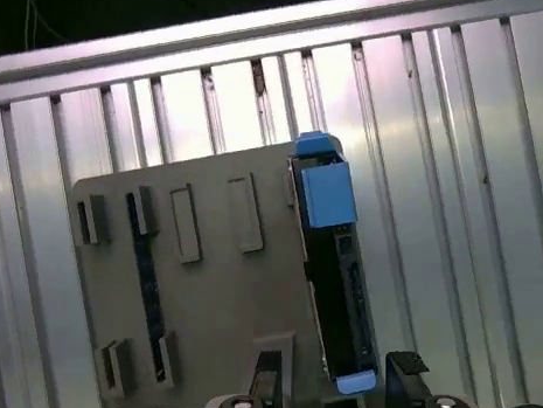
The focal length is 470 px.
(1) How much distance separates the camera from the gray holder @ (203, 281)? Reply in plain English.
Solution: The camera is 35.4 centimeters from the gray holder @ (203, 281).
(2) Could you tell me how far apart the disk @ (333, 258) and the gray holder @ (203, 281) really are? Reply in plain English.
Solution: 17.4 centimeters
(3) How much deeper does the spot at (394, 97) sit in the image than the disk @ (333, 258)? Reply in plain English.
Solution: 15.3 centimeters farther.
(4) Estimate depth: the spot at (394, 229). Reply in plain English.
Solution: 35.8 centimeters, roughly.
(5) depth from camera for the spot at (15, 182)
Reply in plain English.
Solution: Maybe 37.6 centimeters.
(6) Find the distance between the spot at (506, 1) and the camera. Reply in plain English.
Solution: Roughly 34.8 centimeters from the viewpoint.
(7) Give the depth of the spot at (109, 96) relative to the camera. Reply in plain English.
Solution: Close to 37.4 centimeters.
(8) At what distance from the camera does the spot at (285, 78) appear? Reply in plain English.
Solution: Close to 36.3 centimeters.
